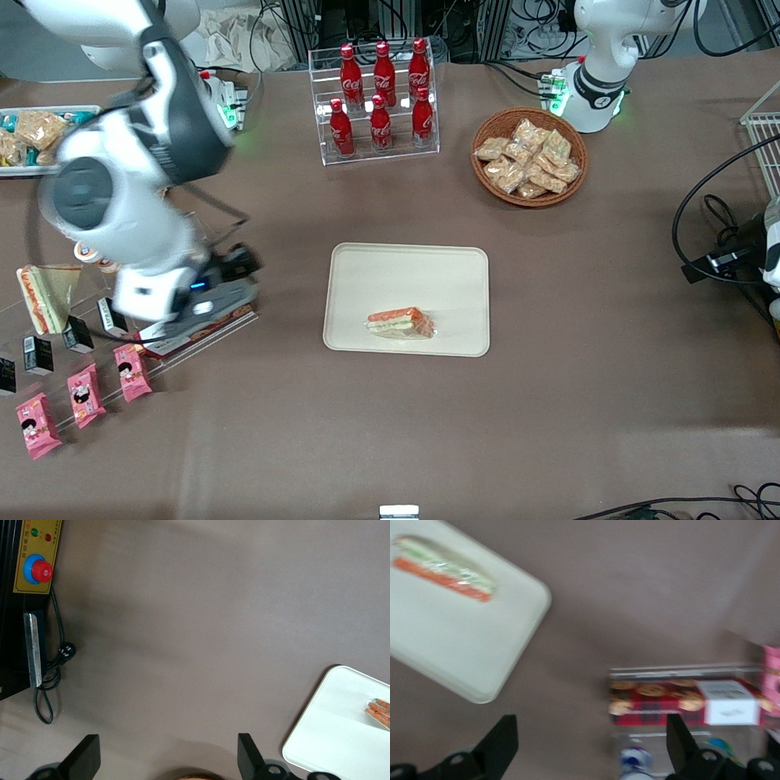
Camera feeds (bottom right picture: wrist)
Input: What planar move lines the claw up with the sandwich at column 446, row 571, no forward motion (millimeters)?
Output: 286 millimetres to the left, 112 millimetres up.
Input: The red cookie box at column 662, row 704 sits on which side of the fingers, left or right?
Output: Right.
Input: How far does the cream tray at column 451, row 640 sit to either side of the jaws (millimeters)?
Output: 294 millimetres to the left.
Input: how far till the fingertips are even with the red cookie box at column 662, row 704
(Unit: millimeters)
Output: Approx. 224 millimetres.
Input: The cream tray at column 451, row 640 is how far from the camera (millimeters)?
Output: Approx. 494 millimetres.
Input: With 400 millimetres more along my pointing direction, would I still be short of the sandwich at column 446, row 571?
Output: No.
